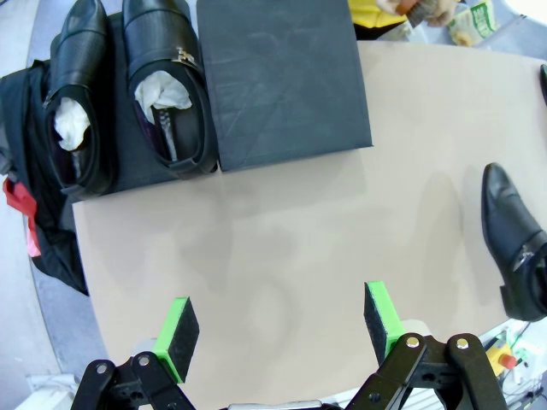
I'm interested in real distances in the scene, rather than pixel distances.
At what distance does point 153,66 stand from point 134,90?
0.031m

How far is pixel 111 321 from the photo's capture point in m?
0.431

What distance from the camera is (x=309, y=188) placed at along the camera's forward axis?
0.471 meters

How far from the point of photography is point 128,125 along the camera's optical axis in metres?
0.368

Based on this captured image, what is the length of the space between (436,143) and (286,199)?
0.292 metres

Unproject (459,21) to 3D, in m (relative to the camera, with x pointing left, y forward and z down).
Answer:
(-1.147, 1.439, -1.177)

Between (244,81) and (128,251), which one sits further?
(128,251)

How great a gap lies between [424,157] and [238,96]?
0.333 meters

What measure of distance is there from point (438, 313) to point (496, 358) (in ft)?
1.156

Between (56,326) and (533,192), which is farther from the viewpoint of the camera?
(56,326)

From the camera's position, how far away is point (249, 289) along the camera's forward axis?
0.457 metres

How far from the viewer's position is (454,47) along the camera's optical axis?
511 millimetres

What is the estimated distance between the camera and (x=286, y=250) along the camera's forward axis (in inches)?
18.31

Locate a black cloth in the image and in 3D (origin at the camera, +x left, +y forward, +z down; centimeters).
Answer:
(34, 171), at (66.4, 66.7, -10.7)

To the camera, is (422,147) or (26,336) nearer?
(422,147)

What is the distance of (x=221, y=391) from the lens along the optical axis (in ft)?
1.465

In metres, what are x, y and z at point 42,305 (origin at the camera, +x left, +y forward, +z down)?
(1.226, 1.247, 0.500)

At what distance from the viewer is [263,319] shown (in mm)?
458
